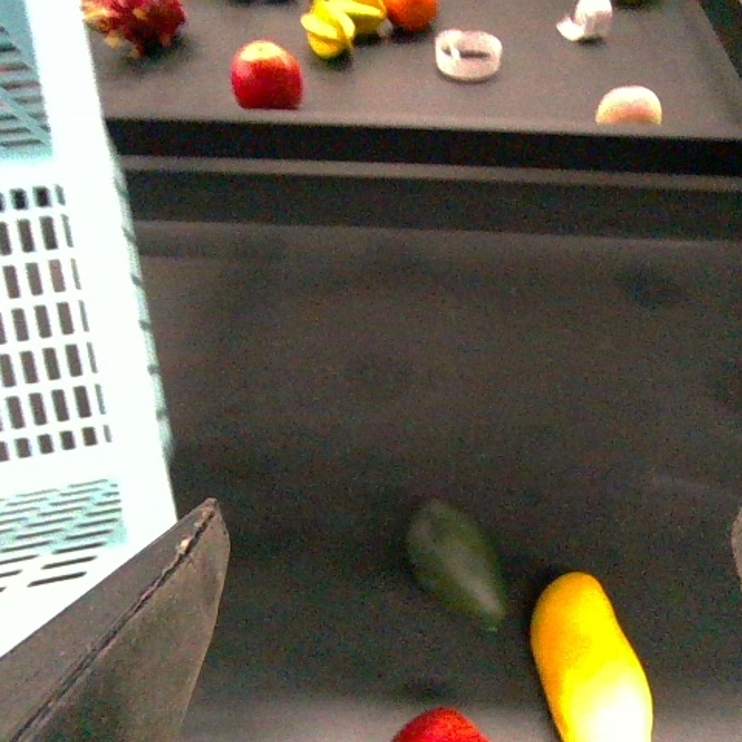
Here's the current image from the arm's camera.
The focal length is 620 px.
(1) how wide would u say the dark green fruit at column 459, row 561 is
Solution: around 5.3 cm
(2) What would a ruler say the dark green fruit at column 459, row 561 is, lengthwise?
Solution: around 8.5 cm
(3) Tell me the distance from the viewpoint to the mango at column 591, row 663.
Solution: around 37.6 cm
(4) What depth would a depth sensor at the camera report for the dark desk at column 541, row 356?
Solution: around 58.0 cm
